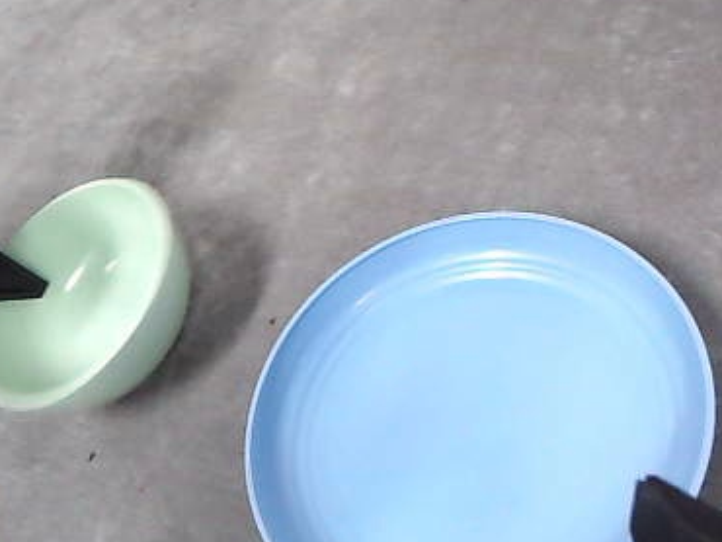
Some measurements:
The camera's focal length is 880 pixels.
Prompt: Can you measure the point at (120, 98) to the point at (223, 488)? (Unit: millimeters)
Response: Around 341 mm

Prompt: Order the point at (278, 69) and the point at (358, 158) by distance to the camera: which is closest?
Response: The point at (358, 158)

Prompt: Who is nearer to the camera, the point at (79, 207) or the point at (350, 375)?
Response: The point at (350, 375)

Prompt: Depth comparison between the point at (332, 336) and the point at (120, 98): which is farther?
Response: The point at (120, 98)

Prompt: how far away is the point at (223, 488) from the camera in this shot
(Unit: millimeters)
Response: Around 421 mm

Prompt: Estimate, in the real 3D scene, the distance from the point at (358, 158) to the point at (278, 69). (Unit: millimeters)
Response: Around 117 mm

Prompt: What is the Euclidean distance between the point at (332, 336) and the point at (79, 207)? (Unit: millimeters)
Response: Around 187 mm

